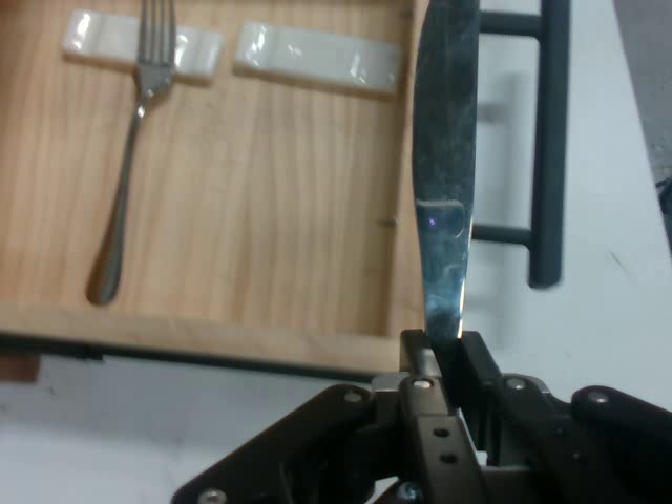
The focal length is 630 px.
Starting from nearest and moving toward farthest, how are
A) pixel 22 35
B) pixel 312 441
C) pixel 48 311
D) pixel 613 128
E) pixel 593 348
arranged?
1. pixel 312 441
2. pixel 48 311
3. pixel 593 348
4. pixel 613 128
5. pixel 22 35

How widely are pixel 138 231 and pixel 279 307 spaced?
11.0cm

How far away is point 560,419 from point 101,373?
0.352m

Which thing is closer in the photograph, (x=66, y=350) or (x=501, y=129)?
(x=66, y=350)

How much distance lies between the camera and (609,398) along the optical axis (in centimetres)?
13.3

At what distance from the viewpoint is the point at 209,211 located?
0.424 metres

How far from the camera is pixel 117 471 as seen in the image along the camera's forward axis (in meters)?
0.392

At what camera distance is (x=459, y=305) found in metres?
0.177

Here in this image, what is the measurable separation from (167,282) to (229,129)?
0.112 metres

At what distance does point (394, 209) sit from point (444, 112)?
239mm

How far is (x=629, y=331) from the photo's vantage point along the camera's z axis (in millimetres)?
377

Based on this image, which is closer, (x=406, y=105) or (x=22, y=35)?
(x=406, y=105)

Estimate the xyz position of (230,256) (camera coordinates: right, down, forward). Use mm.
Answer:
(-69, 4, 415)

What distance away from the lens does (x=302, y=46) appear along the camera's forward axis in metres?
0.434

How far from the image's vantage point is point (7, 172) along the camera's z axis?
1.461 feet

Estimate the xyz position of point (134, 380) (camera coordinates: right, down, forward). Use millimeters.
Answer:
(-128, 82, 405)

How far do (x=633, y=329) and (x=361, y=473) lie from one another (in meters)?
0.299

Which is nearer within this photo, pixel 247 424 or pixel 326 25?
pixel 247 424

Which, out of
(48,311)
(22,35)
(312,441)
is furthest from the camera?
(22,35)

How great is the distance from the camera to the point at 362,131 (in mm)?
425

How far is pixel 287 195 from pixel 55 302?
6.54 inches

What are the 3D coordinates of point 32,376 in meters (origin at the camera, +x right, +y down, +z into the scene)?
(-0.196, 0.081, 0.413)

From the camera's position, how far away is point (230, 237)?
418 mm
